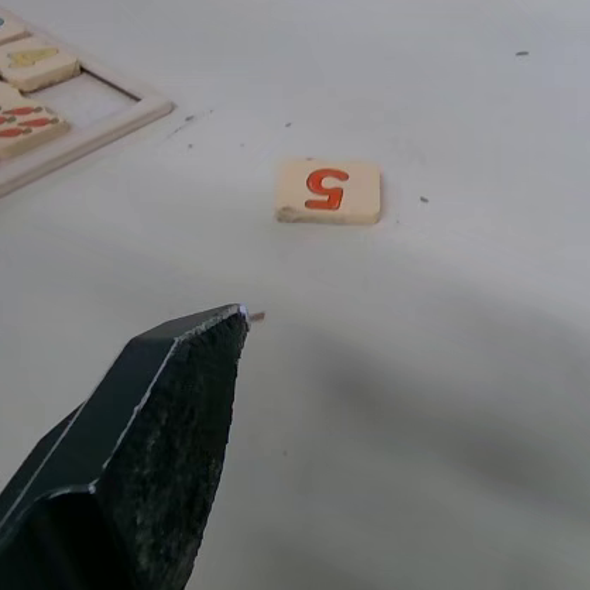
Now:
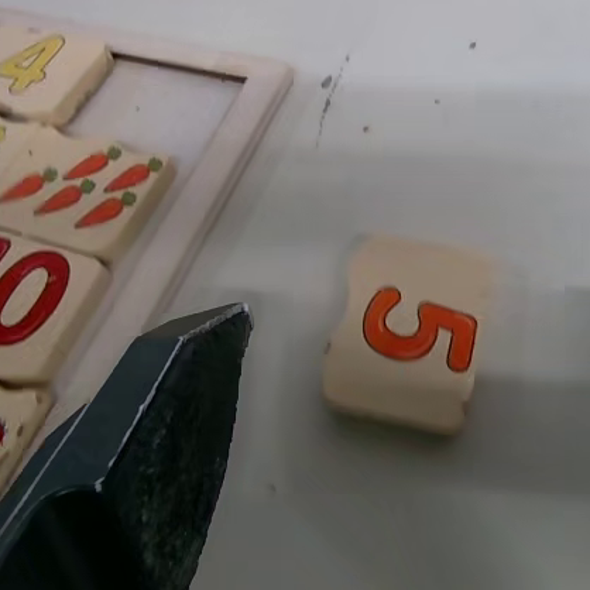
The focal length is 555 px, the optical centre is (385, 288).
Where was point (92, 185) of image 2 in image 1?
[14, 119]
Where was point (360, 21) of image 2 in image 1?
[232, 93]
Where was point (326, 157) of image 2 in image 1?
[154, 149]
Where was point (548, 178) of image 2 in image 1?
[266, 195]
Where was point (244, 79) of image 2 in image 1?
[139, 100]
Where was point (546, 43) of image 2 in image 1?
[327, 133]
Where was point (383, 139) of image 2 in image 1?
[193, 151]
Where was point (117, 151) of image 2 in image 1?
[40, 109]
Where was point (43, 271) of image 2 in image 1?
out of view
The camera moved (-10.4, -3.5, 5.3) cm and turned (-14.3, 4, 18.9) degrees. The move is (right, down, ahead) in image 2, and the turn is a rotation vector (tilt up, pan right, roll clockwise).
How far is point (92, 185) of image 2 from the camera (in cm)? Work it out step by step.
Same point in image 1: (14, 119)
Lens distortion: too large to triangulate
Estimated depth ≈ 12.1 cm
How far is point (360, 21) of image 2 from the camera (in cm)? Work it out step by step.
Same point in image 1: (232, 93)
Lens distortion: small
With the camera's turn undone = (232, 93) rotated by (14.3, -4, -18.9) degrees = (80, -7)
Parallax in x = 80 - 360 = -280 px
Pixels from centre = 80 - 385 = -305 px
Depth = (focal length · move right - pixels from centre · move ahead) / parallax = (555 · (-10.4) - (-305) · 5.3) / (-280) = (-5772 - (-1616.5)) / (-280) = -4155.5 / (-280) = 14.8 cm
